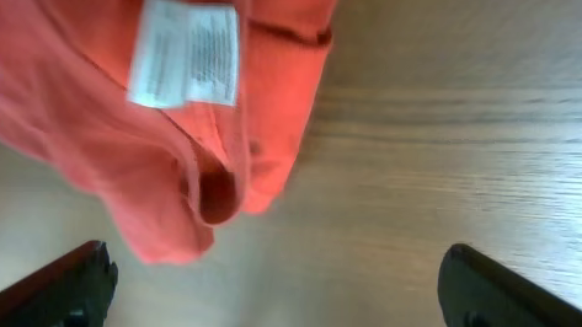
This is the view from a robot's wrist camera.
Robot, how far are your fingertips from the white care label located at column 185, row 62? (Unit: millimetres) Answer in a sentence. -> Right now, the white care label located at column 185, row 62 is 77 millimeters from the gripper tips.
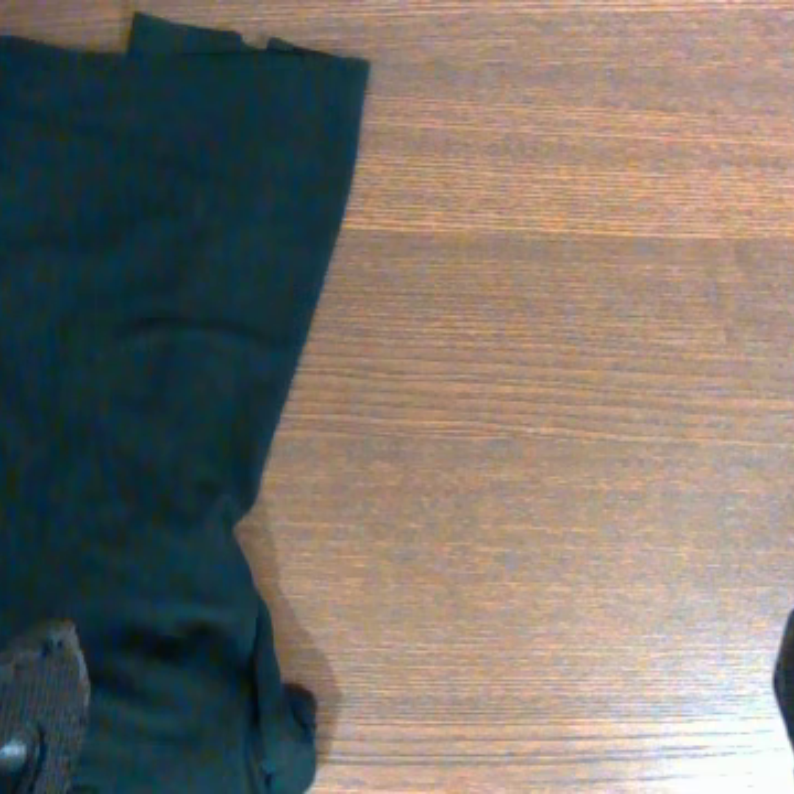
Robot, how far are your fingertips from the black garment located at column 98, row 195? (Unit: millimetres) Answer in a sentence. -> Right now, the black garment located at column 98, row 195 is 347 millimeters from the gripper tips.
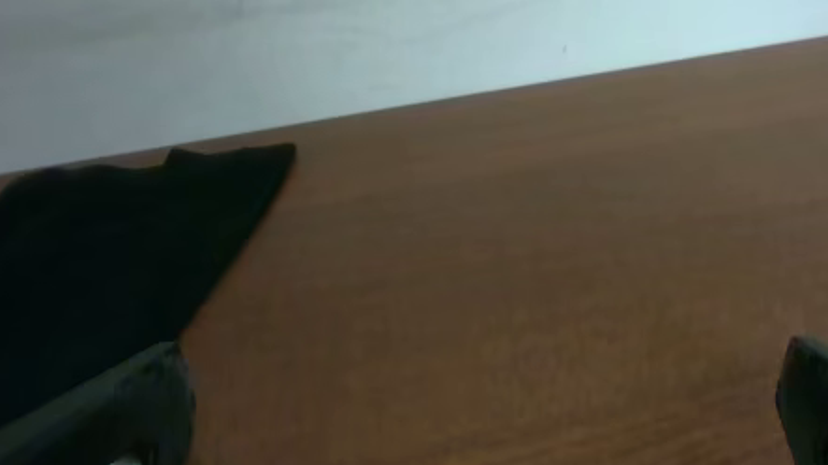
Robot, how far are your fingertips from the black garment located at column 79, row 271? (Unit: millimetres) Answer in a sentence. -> Right now, the black garment located at column 79, row 271 is 446 millimeters from the gripper tips.
